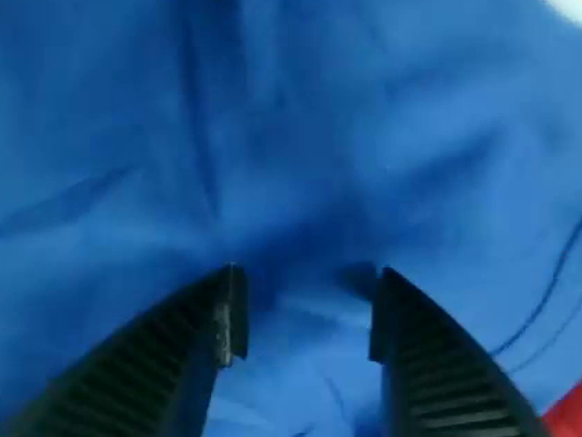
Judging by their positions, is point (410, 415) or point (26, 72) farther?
point (26, 72)

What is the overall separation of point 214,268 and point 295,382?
3.4cm

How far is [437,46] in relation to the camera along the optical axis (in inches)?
5.39

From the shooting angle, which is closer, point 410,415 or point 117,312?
point 410,415

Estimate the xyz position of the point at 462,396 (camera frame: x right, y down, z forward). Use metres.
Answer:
(0.026, 0.027, 0.094)

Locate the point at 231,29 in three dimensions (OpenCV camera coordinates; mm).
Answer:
(-13, -42, 136)

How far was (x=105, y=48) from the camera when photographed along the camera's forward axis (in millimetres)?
139

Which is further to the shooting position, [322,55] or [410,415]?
[322,55]

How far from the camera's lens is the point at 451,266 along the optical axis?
0.493 feet

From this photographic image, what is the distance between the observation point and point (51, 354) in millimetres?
150

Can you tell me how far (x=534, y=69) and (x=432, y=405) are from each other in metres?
0.086

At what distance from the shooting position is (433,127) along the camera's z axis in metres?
0.142

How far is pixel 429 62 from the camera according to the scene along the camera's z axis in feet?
0.452

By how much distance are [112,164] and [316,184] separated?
0.157 ft

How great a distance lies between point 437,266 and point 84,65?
9.4 centimetres

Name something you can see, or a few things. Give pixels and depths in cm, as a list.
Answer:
- blue shirt (237, 105): 14.1 cm

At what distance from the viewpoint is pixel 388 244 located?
148 millimetres

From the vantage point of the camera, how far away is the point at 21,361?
0.150 meters
